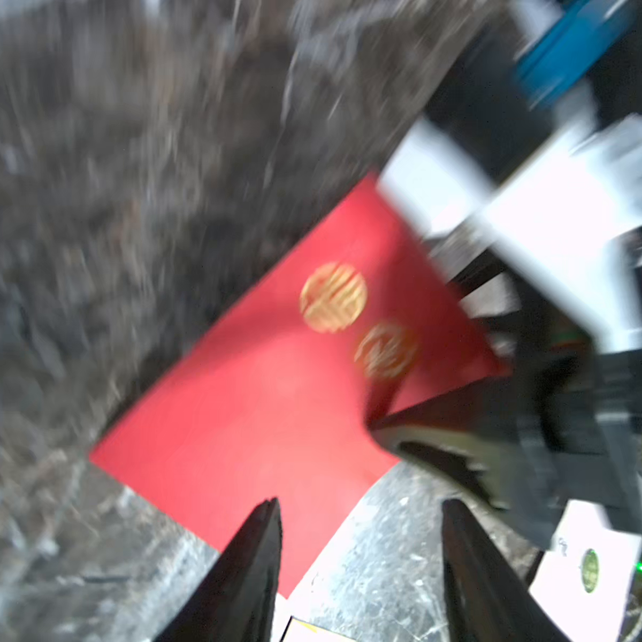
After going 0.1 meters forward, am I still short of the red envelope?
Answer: Nope.
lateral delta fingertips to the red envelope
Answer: Left 0.002 meters.
